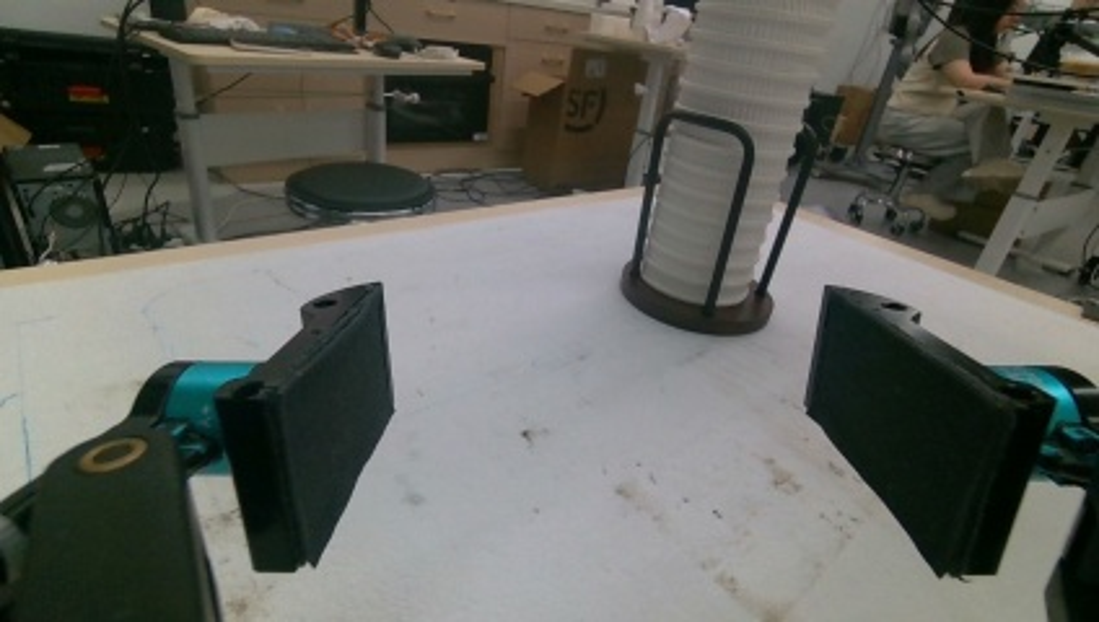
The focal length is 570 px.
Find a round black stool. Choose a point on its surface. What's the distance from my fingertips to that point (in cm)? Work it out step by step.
Where the fingertips would meet: pixel (597, 347), depth ≈ 11.4 cm
Round black stool: pixel (340, 190), depth ≈ 117.9 cm
Ahead = object depth - fingertip depth = 117.9 - 11.4 = 106.5 cm
Right of the fingertips ≈ -44.8 cm
Down from the fingertips ≈ -26.0 cm
Straight-line distance = √(ahead² + right² + down²) = √(106.5² + (-44.8)² + (-26.0)²) = 118.4 cm
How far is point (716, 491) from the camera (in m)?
0.240
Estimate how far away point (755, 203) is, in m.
0.342
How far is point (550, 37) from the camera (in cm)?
287.4
